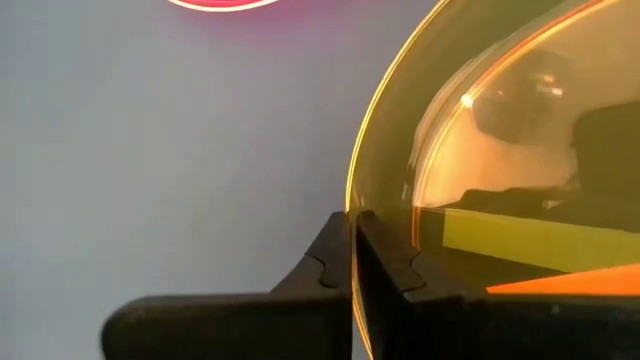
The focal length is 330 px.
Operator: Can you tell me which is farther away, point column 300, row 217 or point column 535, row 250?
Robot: When point column 300, row 217 and point column 535, row 250 are compared by camera distance, the farther is point column 300, row 217.
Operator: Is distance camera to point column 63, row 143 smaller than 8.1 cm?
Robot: Nope.
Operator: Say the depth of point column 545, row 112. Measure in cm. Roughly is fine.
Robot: The camera is separated from point column 545, row 112 by 10 cm.
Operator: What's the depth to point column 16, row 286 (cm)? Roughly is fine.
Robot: Point column 16, row 286 has a depth from the camera of 18 cm.
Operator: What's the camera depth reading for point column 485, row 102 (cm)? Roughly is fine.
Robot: The distance between the lens and point column 485, row 102 is 10 cm.
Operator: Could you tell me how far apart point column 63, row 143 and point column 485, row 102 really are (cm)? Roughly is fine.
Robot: Between point column 63, row 143 and point column 485, row 102, the distance is 19 cm.
